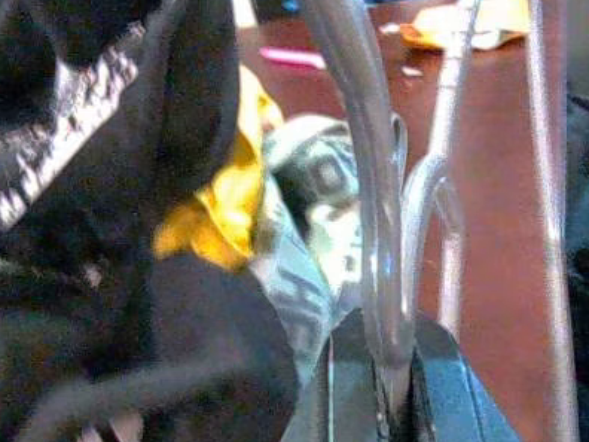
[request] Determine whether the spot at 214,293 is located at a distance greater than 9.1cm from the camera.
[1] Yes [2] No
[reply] 1
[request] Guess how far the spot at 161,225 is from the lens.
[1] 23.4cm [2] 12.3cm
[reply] 1
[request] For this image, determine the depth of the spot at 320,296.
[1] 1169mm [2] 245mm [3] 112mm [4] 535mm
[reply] 2
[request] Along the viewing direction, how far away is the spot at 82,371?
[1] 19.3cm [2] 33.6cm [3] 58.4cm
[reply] 1
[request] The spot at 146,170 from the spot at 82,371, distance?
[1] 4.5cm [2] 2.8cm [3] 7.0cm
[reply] 3
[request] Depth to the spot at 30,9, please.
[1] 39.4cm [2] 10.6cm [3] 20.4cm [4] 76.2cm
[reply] 3
